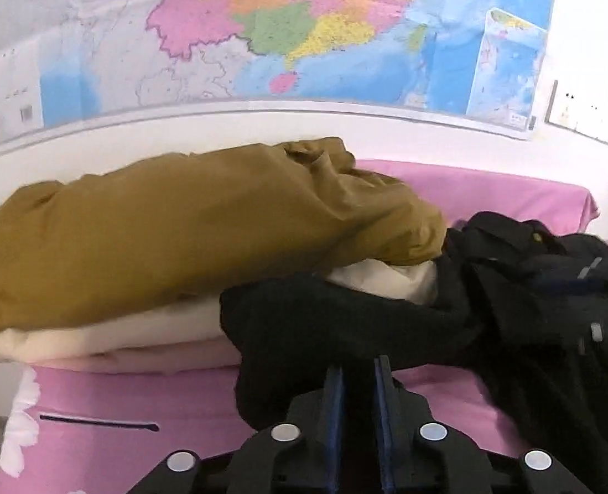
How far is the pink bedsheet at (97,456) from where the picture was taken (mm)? 188 millimetres
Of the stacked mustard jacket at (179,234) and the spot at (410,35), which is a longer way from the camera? the spot at (410,35)
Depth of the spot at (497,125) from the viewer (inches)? 18.2 inches
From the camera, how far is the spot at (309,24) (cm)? 34.6 centimetres
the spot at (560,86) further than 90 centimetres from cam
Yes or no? no
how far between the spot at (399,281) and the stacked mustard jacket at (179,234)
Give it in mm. 187 millimetres
